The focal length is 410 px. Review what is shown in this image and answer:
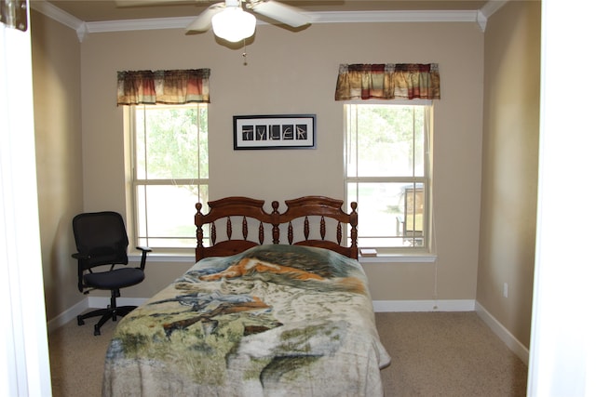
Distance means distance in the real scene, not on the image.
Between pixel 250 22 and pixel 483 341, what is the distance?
3029 mm

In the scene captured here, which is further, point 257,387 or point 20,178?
point 257,387

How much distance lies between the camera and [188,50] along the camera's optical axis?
4133 mm

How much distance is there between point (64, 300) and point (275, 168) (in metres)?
2.38

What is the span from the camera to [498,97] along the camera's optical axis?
3.65 metres

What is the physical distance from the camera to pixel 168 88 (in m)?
4.09

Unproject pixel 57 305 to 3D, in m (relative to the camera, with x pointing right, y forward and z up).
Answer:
(-2.23, 3.84, -0.99)

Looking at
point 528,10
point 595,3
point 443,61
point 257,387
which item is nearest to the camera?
point 595,3

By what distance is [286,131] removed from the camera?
4094mm

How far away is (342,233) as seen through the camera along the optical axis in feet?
13.5

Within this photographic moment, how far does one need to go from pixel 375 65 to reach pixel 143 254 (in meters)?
2.84

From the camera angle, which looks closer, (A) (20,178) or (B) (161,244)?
(A) (20,178)

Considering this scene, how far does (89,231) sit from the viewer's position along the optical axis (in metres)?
3.94

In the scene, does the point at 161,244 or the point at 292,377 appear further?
the point at 161,244

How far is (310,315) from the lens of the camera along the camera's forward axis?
2422 millimetres

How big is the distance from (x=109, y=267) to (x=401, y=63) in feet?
11.8

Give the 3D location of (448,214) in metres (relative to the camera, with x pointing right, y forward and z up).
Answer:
(1.49, 4.10, -0.16)

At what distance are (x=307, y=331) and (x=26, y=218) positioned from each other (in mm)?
1756

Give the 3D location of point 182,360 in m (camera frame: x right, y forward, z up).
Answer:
(-0.61, 2.19, -0.85)

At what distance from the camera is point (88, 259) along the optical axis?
372 cm

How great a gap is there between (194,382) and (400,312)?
8.24ft

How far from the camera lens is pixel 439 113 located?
159 inches

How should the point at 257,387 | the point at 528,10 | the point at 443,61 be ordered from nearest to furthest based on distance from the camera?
the point at 257,387
the point at 528,10
the point at 443,61
